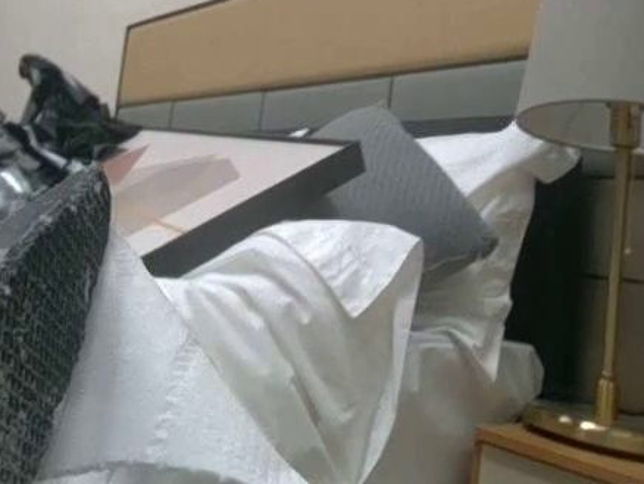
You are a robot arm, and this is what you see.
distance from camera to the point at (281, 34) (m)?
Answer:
about 1.734 meters
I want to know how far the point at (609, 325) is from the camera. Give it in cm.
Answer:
about 96.9 centimeters
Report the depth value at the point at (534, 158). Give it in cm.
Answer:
about 111.5 centimeters
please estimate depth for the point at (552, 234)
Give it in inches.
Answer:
about 44.5 inches
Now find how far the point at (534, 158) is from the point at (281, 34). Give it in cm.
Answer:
about 80.8 centimeters
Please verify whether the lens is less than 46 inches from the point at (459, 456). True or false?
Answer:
true
